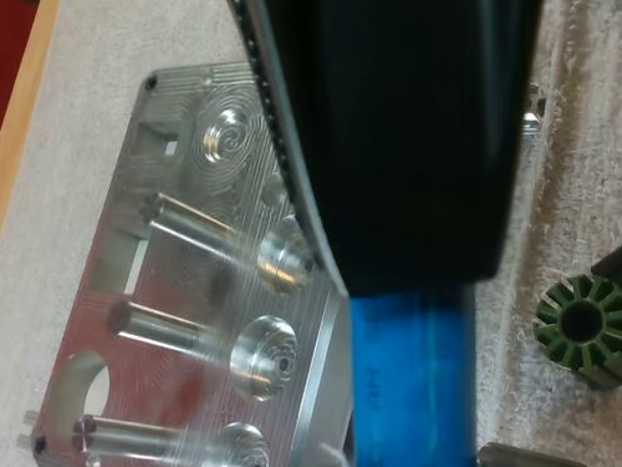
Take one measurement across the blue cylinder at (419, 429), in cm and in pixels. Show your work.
Physical size ≈ 1.3 cm
Endpoints: (354, 430), (474, 429)
Size in the image = √((474 - 354)² + (430 - 429)²) = 120 px
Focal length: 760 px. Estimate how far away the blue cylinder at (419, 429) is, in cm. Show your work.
Distance from the camera = focal length × physical size / size in the image = 760 × 1.3 / 120 = 8.2 cm
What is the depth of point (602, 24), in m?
0.37
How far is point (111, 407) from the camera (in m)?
0.39
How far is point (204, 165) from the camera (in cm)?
40.6
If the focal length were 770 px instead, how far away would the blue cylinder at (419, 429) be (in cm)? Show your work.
Distance from the camera = focal length × physical size / size in the image = 770 × 1.3 / 120 = 8.3 cm
